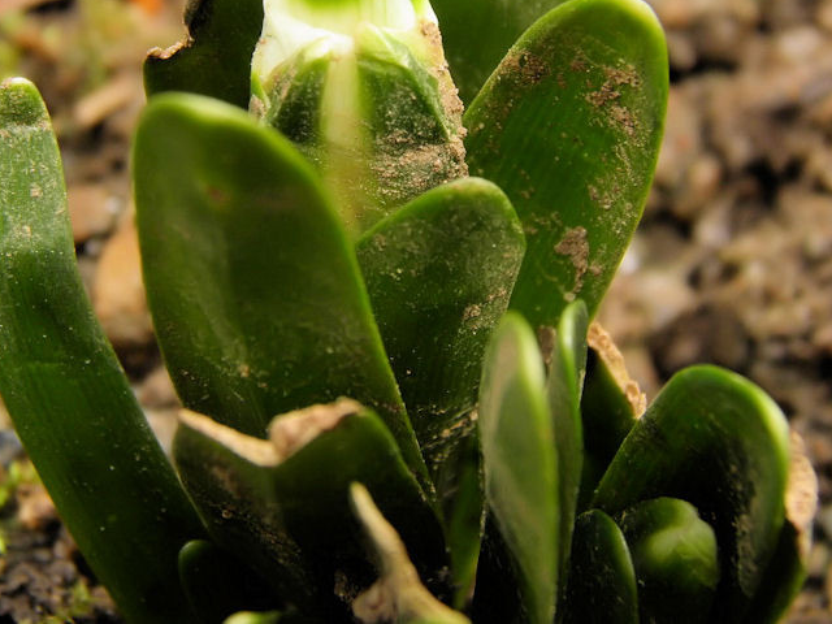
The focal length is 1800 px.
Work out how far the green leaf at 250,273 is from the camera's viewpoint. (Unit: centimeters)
Around 12.0 cm.
